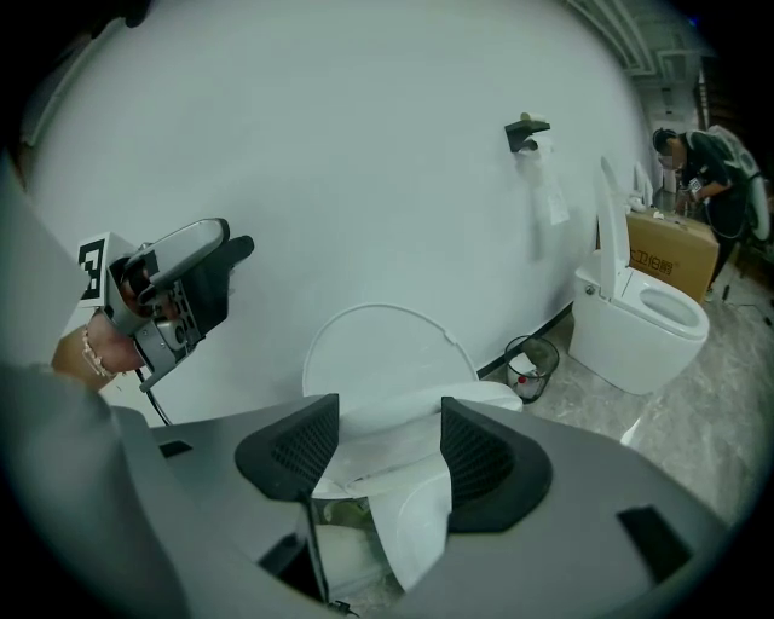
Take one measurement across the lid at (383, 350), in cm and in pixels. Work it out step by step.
Physical size: about 26.2 cm
Opposite edges: (304, 371), (450, 334)
Size in pixels = sqrt((450 - 304)^2 + (371 - 334)^2) = 151 px
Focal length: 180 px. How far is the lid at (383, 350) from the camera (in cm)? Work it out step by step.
Depth = focal length * physical size / size in pixels = 180 * 26.2 / 151 = 31.2 cm
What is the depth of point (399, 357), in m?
0.311
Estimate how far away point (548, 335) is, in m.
0.934
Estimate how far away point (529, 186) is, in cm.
52.9
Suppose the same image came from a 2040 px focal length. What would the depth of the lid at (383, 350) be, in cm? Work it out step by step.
Depth = focal length * physical size / size in pixels = 2040 * 26.2 / 151 = 354.0 cm
